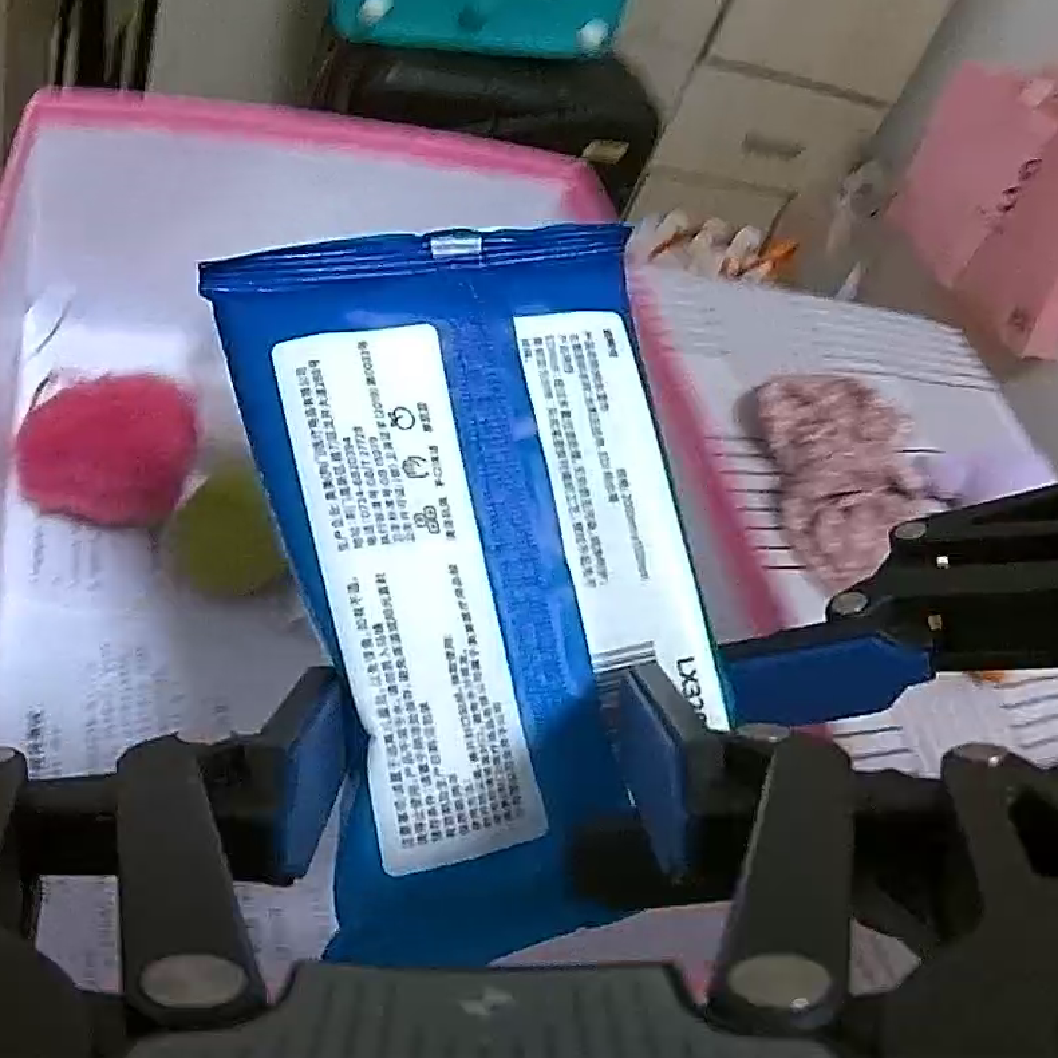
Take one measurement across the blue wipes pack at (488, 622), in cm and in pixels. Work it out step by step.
True span ≈ 12.2 cm
Edges: (413, 235), (550, 936)
Apparent span = √((550 - 413)² + (936 - 235)²) = 714 px
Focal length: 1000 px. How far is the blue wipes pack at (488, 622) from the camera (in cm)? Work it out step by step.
Distance = focal length · true span / apparent span = 1000 · 12.2 / 714 = 17.1 cm
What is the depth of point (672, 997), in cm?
5.8
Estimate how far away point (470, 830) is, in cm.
15.1
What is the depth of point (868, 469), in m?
0.436
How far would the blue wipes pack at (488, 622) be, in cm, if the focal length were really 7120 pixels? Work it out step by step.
Distance = focal length · true span / apparent span = 7120 · 12.2 / 714 = 121.7 cm
